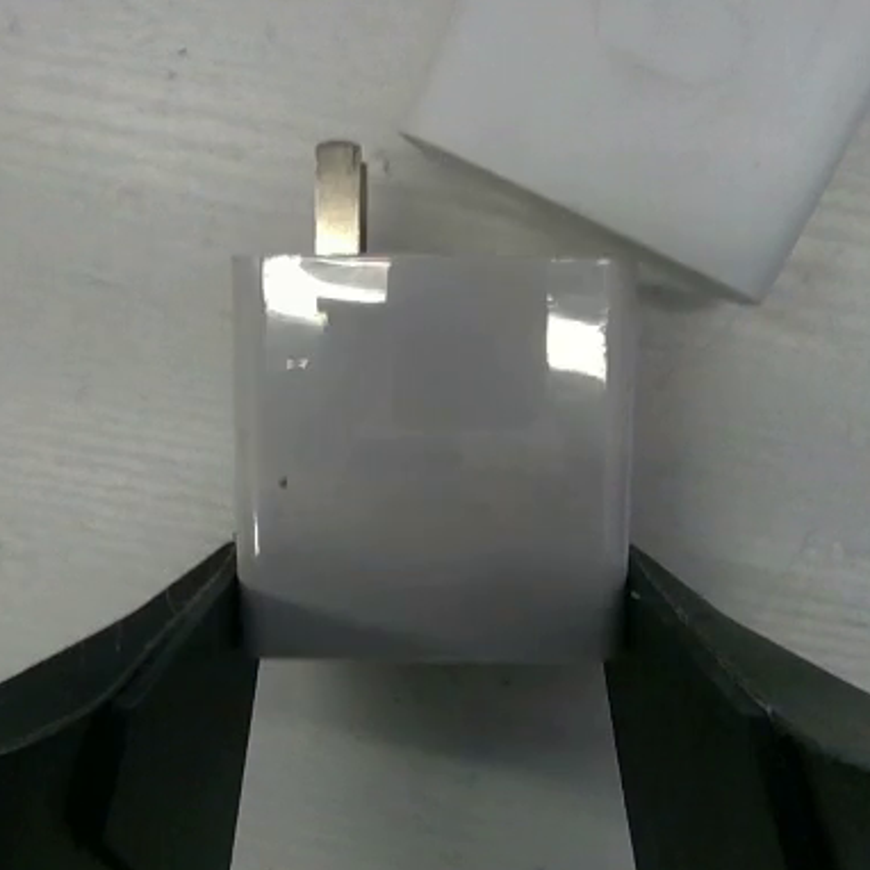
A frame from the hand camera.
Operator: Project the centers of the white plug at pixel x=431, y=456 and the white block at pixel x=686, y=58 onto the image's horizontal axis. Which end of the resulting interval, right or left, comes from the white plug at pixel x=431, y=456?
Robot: left
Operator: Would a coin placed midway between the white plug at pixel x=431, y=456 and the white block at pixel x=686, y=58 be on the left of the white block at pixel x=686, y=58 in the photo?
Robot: yes
